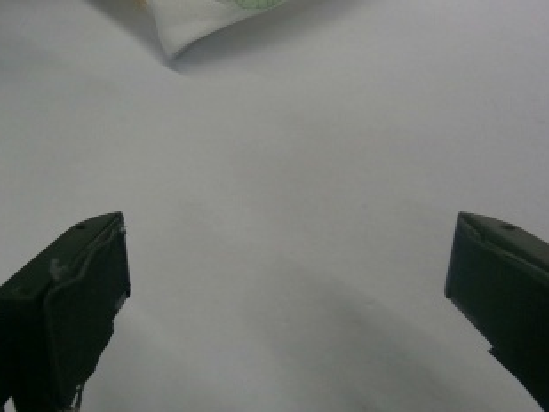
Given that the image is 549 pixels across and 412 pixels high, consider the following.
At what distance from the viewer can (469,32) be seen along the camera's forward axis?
0.21 m

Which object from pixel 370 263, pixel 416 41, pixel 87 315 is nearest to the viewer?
pixel 87 315

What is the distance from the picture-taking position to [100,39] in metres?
0.23

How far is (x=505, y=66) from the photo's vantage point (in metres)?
0.20

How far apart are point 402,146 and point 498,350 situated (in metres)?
0.11

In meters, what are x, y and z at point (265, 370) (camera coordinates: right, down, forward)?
(-0.003, 0.055, 0.129)

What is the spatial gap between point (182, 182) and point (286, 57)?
0.09 metres

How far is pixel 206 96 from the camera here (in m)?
0.20

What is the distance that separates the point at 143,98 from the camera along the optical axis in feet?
0.66

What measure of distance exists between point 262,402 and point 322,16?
8.04 inches

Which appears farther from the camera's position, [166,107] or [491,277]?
[166,107]

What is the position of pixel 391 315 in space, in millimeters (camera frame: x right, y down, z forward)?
(41, 38, 137)

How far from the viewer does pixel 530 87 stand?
190mm

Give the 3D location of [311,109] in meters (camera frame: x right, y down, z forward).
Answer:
(0.018, -0.047, 0.189)

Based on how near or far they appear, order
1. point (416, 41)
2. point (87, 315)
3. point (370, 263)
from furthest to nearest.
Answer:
point (416, 41)
point (370, 263)
point (87, 315)

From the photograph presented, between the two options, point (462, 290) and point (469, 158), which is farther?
point (469, 158)

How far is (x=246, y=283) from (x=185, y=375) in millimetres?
38

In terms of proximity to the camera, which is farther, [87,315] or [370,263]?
[370,263]

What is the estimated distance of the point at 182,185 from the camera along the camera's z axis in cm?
17.1

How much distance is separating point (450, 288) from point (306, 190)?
0.08 meters

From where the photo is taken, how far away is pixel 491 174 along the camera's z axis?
0.539 ft

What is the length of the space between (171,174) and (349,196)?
0.08m

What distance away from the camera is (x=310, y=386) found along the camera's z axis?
4.96 inches
